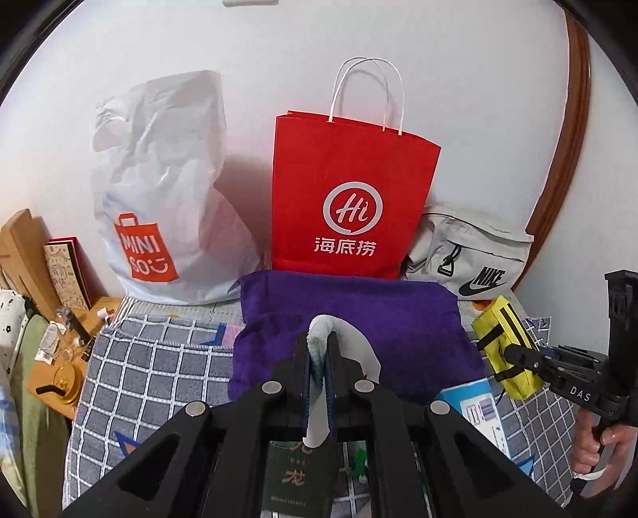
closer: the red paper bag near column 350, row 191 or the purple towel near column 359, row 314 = the red paper bag
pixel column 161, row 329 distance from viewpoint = 30.8 centimetres
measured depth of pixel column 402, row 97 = 31.9 centimetres
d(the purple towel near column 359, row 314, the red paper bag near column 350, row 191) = 19.3 centimetres
